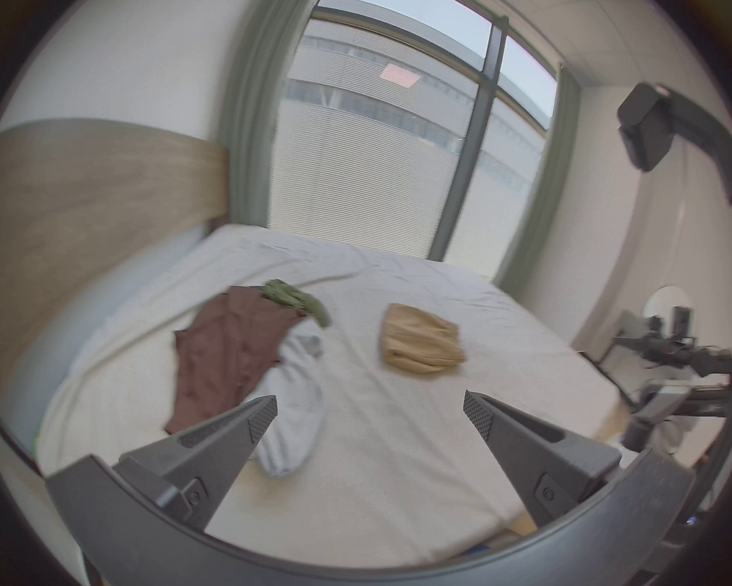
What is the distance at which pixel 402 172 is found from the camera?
1.363m

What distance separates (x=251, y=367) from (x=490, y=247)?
6.639 feet

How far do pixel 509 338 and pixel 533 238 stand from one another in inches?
60.07

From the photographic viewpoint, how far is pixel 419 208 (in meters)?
1.521

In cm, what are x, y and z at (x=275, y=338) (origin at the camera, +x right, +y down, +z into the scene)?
(-18.1, 9.0, 38.0)

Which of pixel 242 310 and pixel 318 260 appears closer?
pixel 242 310

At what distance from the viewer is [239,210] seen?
3.625ft

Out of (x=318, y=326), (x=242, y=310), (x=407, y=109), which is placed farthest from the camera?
(x=407, y=109)

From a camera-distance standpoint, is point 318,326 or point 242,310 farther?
point 318,326

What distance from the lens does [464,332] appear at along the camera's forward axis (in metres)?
0.688

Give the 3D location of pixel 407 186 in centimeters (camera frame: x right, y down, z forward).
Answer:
(31.5, -80.7, 142.0)

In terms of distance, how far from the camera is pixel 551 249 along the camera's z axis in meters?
1.536

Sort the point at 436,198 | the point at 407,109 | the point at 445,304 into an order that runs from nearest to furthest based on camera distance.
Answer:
1. the point at 445,304
2. the point at 407,109
3. the point at 436,198

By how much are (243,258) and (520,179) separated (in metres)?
2.214

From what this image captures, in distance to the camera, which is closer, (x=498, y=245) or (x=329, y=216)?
(x=329, y=216)

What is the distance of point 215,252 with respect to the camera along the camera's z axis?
28.58 inches

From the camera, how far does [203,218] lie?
0.810 metres

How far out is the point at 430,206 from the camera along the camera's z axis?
1.533 m

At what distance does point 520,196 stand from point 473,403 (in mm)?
2211

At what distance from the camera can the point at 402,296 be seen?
833 mm

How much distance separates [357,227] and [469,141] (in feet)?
3.747

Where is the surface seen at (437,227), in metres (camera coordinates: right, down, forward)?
(0.603, -0.558, 1.628)

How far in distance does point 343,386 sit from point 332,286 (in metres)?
0.424
